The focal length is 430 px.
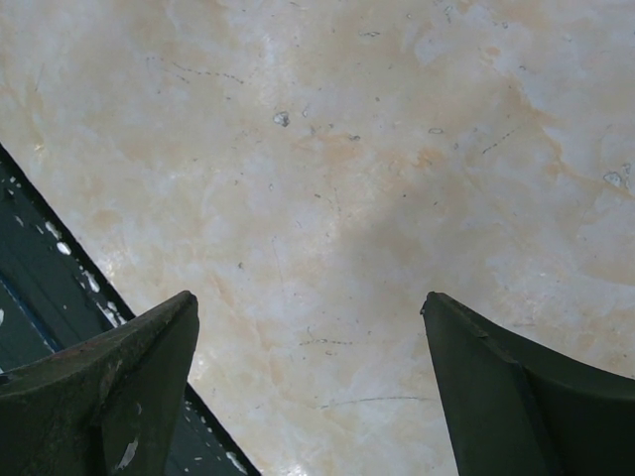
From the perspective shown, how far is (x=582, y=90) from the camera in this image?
0.647ft

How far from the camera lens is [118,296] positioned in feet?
0.965

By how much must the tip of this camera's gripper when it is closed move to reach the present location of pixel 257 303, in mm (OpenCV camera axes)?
(-35, 19, 113)

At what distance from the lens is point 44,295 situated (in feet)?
1.021

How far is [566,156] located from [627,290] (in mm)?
71

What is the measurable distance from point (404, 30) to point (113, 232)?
0.220 metres

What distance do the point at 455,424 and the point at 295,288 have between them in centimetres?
14.9

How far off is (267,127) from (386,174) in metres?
0.074

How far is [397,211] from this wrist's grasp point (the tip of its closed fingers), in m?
0.099

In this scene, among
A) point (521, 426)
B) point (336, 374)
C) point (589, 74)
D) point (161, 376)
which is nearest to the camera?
point (521, 426)

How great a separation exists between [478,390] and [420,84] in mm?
166

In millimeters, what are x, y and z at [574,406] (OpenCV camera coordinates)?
(38, 25, 62)

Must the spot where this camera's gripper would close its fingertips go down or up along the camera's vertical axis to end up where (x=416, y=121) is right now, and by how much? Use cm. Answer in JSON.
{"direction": "up", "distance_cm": 8.2}

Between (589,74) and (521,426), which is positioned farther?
(589,74)

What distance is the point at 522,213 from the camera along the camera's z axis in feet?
0.693

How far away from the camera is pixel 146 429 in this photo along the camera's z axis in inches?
4.04

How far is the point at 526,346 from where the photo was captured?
93 millimetres

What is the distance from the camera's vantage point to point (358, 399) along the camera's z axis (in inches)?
9.82

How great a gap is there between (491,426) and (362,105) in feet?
0.581

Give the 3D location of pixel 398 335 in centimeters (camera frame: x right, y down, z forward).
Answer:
(4.5, 5.4, 23.8)

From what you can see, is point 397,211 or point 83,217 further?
point 83,217

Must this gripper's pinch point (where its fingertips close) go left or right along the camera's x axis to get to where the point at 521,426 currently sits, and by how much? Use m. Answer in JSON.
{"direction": "right", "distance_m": 0.039}

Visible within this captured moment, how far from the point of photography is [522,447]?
78 millimetres

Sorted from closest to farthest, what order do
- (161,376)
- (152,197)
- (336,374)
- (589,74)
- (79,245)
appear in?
(161,376), (589,74), (336,374), (152,197), (79,245)

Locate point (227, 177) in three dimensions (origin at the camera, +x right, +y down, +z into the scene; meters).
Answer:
(-0.054, -0.037, 0.258)

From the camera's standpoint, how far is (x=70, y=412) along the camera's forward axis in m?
0.072

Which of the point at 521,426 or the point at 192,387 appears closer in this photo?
the point at 521,426
